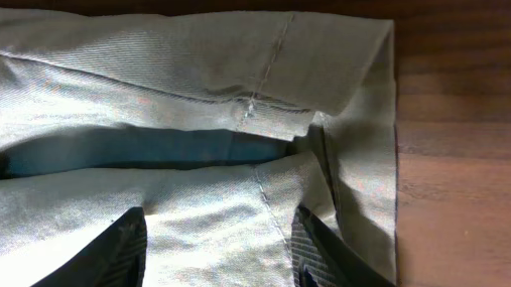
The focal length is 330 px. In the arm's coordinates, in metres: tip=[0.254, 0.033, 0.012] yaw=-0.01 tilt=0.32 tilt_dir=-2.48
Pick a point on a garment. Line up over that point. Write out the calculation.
Garment: pixel (19, 76)
Where the gripper would land: (228, 202)
Offset right in the picture ~ -0.052 m
Offset up in the picture ~ 0.042 m
Picture right, in the arm's axes = (cos(yaw), sin(yaw)) = (cos(-0.01), sin(-0.01)) = (1.000, -0.010)
Picture up, in the arm's axes = (-sin(yaw), cos(yaw)) = (0.010, 1.000)
Move = offset right * picture right + offset up * picture up = -0.052 * (1.000, -0.010) + 0.042 * (0.010, 1.000) = (-0.052, 0.043) m
Goal = tip + move = (0.254, 0.033) + (-0.052, 0.043) = (0.202, 0.076) m
Distance to move = sqrt((-0.052)**2 + 0.043**2) = 0.067 m
Lined up before moving (within 0.02 m)? 0.067 >= 0.02, so no
